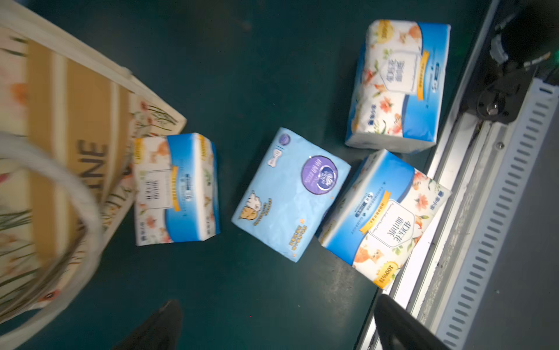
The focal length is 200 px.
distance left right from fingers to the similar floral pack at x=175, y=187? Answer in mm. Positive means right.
-124
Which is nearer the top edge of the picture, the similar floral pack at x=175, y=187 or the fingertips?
the similar floral pack at x=175, y=187
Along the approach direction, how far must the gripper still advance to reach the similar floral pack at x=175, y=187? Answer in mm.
150
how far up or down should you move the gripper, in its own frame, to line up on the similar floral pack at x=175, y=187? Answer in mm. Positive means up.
-24
